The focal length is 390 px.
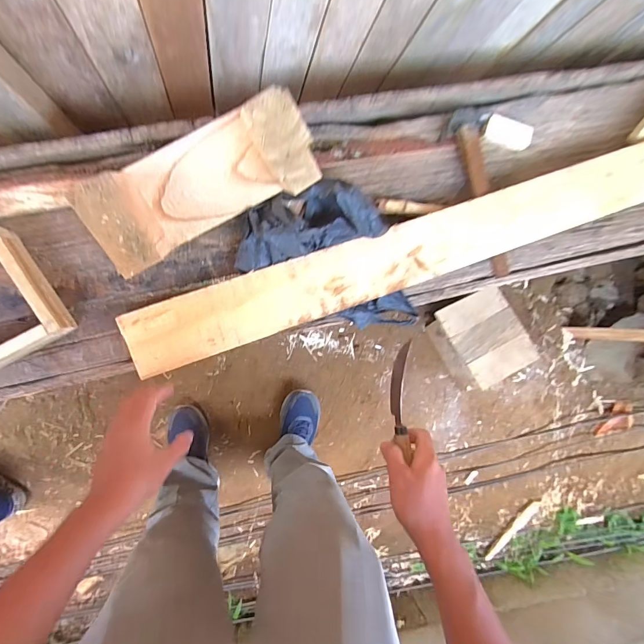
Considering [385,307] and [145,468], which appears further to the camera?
[385,307]

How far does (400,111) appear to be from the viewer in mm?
663

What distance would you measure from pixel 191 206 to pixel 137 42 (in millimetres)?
241

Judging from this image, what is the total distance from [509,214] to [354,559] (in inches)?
23.54

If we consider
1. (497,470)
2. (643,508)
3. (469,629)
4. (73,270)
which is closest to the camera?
(469,629)

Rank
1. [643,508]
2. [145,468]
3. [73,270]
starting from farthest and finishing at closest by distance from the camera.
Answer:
[643,508], [73,270], [145,468]

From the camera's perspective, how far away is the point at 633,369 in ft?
4.93

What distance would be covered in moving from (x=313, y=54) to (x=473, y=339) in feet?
2.94

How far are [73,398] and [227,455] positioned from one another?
498mm

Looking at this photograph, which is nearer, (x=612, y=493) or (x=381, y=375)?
(x=381, y=375)

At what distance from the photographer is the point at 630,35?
84.9 cm

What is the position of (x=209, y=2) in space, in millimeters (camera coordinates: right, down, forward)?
(-147, -413, 522)

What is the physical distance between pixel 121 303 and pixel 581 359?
155.2 cm

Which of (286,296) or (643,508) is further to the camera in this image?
(643,508)

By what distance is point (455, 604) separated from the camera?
0.38 meters

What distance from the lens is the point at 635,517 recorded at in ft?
5.16

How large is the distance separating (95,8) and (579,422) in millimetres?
1823

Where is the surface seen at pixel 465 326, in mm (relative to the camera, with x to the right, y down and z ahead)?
(444, 16, 1235)

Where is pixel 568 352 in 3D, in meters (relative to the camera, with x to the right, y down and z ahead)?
(0.900, 0.114, 1.463)

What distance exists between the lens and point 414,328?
131.1 centimetres

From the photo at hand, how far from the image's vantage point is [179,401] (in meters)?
1.20

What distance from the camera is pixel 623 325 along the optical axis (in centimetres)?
150.7

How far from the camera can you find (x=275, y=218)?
22.44 inches
